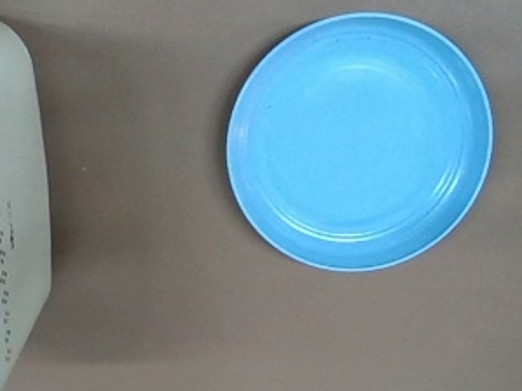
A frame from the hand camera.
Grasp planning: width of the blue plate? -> 7.8 inches
